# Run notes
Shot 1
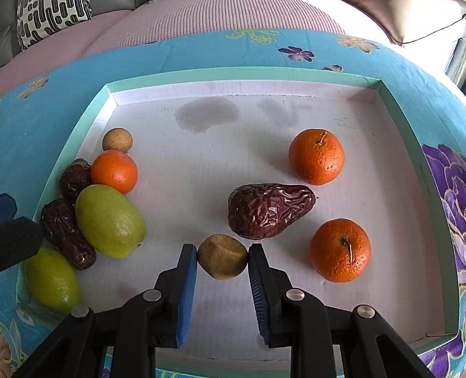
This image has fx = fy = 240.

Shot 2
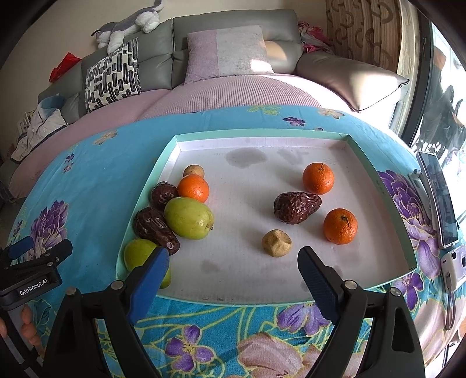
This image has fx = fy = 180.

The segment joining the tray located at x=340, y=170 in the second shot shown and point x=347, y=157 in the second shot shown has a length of 4 cm.
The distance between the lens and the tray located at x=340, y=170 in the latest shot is 22 cm.
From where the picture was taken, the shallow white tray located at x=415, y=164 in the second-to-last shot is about 14 cm away.
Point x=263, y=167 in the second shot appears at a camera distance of 23 cm.
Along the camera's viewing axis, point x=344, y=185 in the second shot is 20 cm out.
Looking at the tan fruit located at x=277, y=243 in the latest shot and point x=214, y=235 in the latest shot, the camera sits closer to the tan fruit located at x=277, y=243 in the latest shot.
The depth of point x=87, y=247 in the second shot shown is 17 cm.
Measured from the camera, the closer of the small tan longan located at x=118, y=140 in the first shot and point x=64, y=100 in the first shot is the small tan longan located at x=118, y=140 in the first shot.
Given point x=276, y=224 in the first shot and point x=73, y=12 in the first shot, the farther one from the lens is point x=73, y=12 in the first shot.
